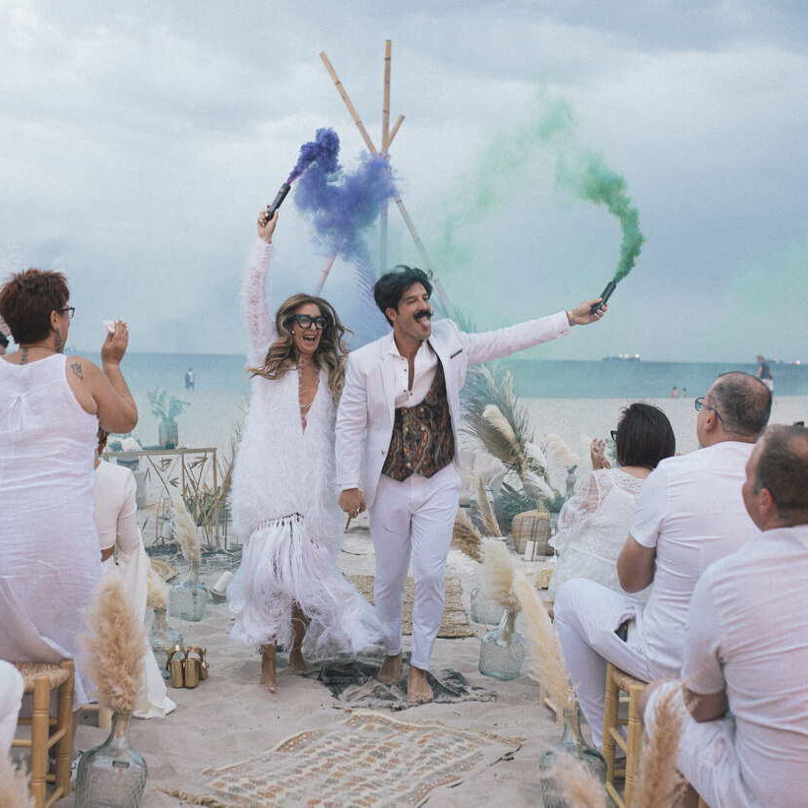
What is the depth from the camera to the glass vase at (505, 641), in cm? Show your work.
Opposite edges: (506, 611), (505, 680)
Actual span across the line of sight ≈ 36.8 cm
Span in pixels = √((506 − 505)² + (680 − 611)²) = 69 px
Focal length ≈ 870 px
Depth = focal length × actual span / span in pixels = 870 × 36.8 / 69 = 464.0 cm
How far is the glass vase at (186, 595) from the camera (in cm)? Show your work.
Opposite edges: (190, 562), (190, 621)
Actual span across the line of sight ≈ 37.1 cm
Span in pixels = 621 − 562 = 59 px
Depth = focal length × actual span / span in pixels = 870 × 37.1 / 59 = 547.1 cm
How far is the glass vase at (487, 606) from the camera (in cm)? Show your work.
Opposite edges: (479, 587), (479, 623)
Actual span across the line of sight ≈ 21.1 cm
Span in pixels = 623 − 587 = 36 px
Depth = focal length × actual span / span in pixels = 870 × 21.1 / 36 = 509.9 cm
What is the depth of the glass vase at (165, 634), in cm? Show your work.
Opposite edges: (160, 607), (165, 669)
Actual span across the line of sight ≈ 33.9 cm
Span in pixels = √((165 − 160)² + (669 − 607)²) = 62 px
Depth = focal length × actual span / span in pixels = 870 × 33.9 / 62 = 475.7 cm
